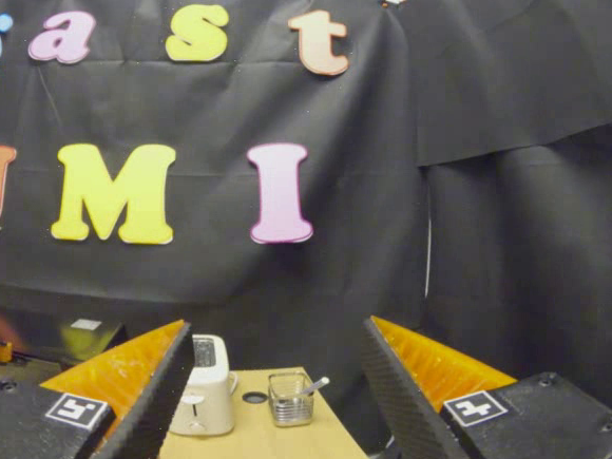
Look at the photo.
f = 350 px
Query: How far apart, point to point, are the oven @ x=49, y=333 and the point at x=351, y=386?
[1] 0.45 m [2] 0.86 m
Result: [2] 0.86 m
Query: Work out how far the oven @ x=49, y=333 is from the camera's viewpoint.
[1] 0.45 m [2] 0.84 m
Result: [1] 0.45 m
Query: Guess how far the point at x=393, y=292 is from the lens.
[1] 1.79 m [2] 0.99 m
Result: [2] 0.99 m
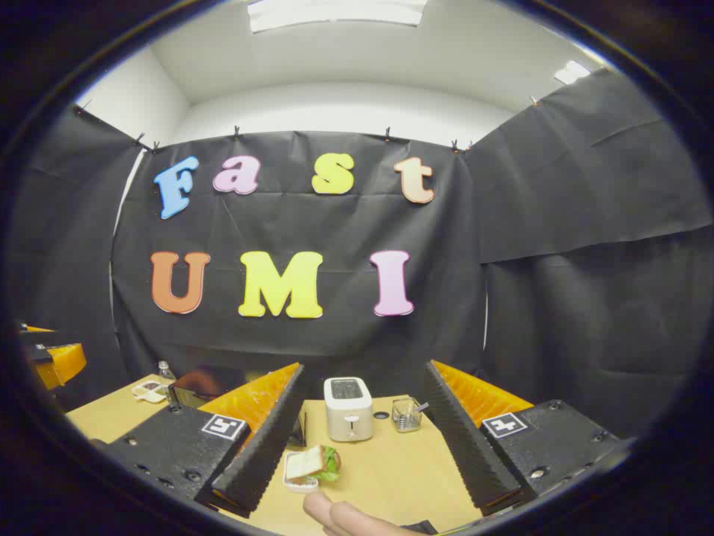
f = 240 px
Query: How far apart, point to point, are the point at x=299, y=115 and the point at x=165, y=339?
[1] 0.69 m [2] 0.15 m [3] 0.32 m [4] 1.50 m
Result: [4] 1.50 m
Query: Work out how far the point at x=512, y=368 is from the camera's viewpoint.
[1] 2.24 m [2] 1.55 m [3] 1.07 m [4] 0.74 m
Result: [4] 0.74 m
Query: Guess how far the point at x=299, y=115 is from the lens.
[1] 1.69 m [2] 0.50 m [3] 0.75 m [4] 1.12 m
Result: [4] 1.12 m
